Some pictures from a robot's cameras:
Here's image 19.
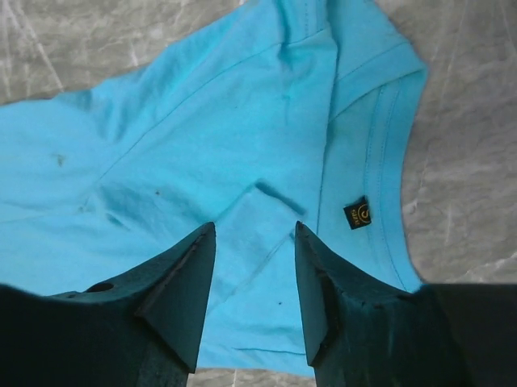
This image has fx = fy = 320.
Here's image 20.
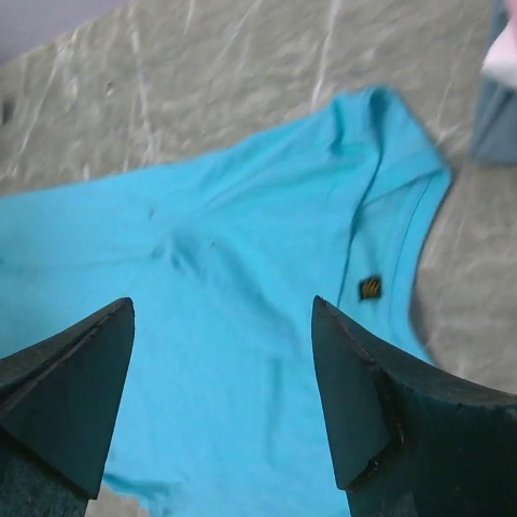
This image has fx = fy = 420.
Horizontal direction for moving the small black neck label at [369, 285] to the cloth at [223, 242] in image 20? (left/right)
Left.
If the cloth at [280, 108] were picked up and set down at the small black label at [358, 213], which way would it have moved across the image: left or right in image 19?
Right.
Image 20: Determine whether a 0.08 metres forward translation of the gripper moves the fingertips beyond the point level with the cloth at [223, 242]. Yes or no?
No.
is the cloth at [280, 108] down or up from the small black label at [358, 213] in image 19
Up.
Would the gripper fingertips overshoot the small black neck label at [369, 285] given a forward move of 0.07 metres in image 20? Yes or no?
No.
